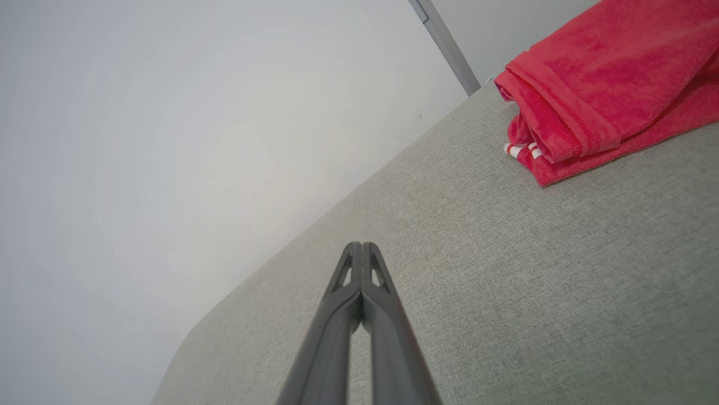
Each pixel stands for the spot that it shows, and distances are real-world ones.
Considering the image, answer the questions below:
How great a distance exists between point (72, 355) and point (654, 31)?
141.1cm

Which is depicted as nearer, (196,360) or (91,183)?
(196,360)

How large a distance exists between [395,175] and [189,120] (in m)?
0.486

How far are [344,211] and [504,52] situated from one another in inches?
20.41

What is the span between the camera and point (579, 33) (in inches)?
8.24

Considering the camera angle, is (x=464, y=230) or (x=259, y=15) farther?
(x=259, y=15)

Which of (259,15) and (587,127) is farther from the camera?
(259,15)

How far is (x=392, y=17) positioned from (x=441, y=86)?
162 millimetres

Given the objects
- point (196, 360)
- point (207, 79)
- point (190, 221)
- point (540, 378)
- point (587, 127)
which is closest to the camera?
point (540, 378)

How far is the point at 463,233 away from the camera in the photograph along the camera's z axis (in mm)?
220

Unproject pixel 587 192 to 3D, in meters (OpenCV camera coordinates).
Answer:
(0.148, -0.019, 0.175)

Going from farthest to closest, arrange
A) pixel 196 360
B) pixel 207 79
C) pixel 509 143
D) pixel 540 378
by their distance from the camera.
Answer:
pixel 207 79, pixel 196 360, pixel 509 143, pixel 540 378

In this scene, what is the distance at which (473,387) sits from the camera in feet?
0.499

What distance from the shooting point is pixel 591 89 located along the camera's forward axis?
0.597 feet

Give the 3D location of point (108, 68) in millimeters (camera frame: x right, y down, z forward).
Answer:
(-485, -296, 511)

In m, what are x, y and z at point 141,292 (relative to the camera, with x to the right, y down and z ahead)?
(-0.584, 0.188, 0.725)

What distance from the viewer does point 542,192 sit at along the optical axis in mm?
196

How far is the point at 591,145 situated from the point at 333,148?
1.691 feet

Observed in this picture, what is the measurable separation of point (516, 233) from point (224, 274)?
0.793 m

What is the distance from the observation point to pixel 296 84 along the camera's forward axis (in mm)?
552

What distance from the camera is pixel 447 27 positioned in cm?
55.2

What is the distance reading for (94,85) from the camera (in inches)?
20.60

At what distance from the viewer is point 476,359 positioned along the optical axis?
0.159 meters
